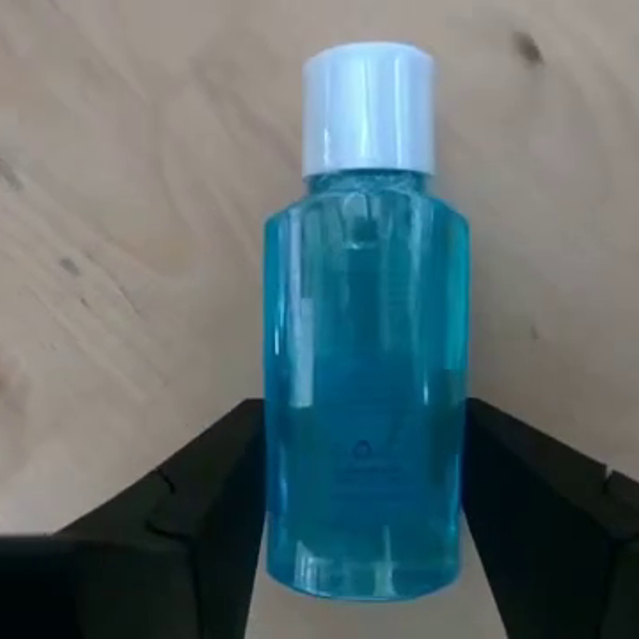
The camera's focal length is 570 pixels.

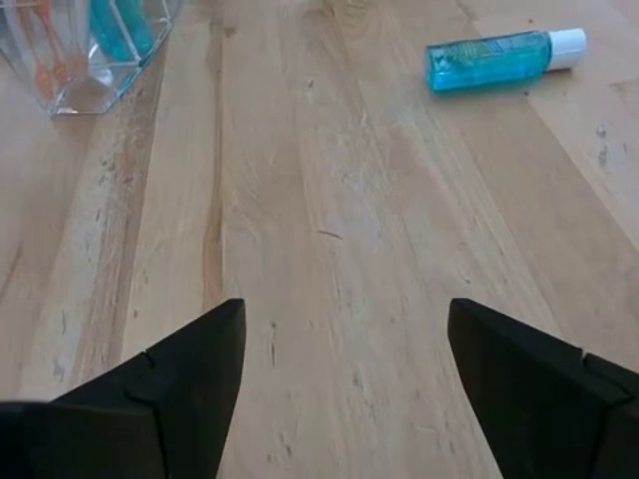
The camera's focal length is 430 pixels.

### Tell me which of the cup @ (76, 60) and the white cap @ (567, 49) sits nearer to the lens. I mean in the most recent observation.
The closer one is the white cap.

